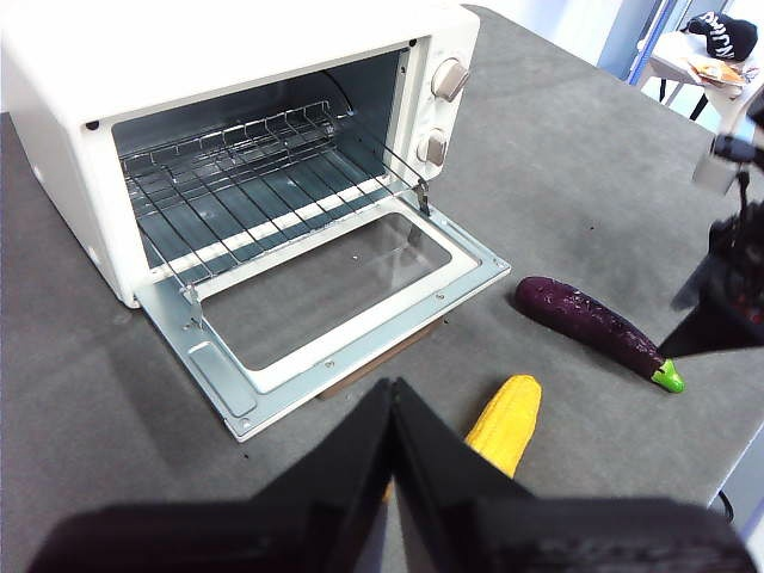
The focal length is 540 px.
For the fingertips to be even with the eggplant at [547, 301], the arm must advance 37.1 cm.
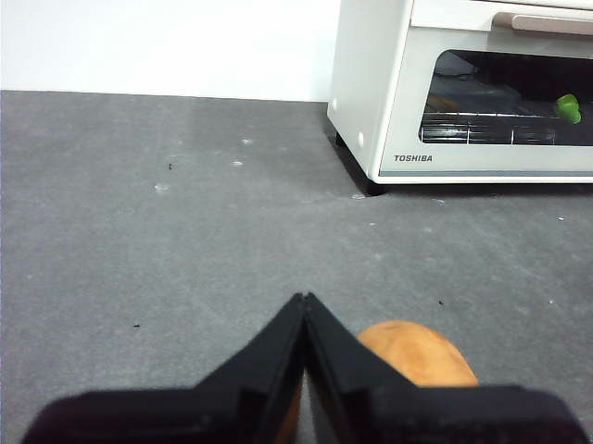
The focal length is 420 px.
For the fingertips to be even with the beige handle, the arm must advance 27.6 cm.
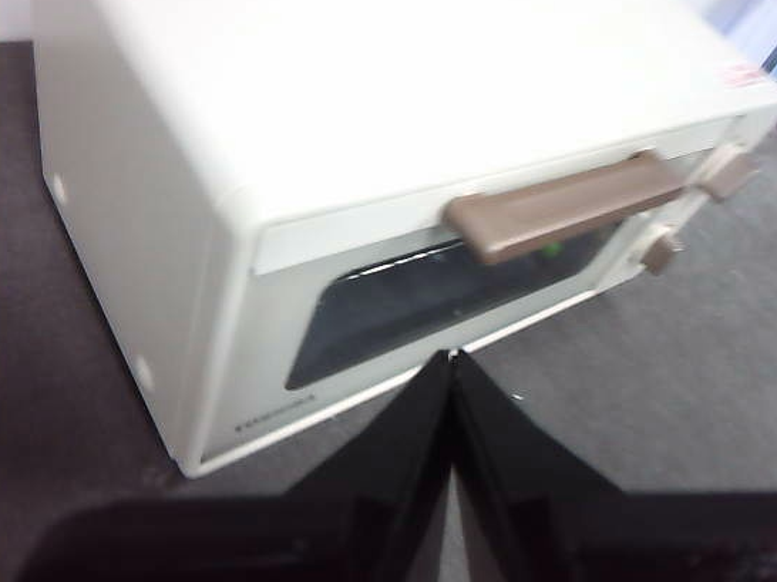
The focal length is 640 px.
For the fingertips to be even with the beige handle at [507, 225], the arm must advance 12.3 cm.
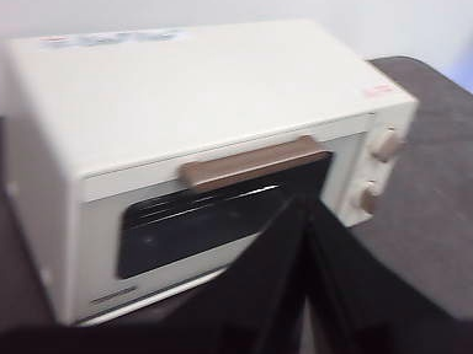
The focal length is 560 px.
For the fingertips to be even with the beige handle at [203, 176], the arm must advance 28.5 cm.
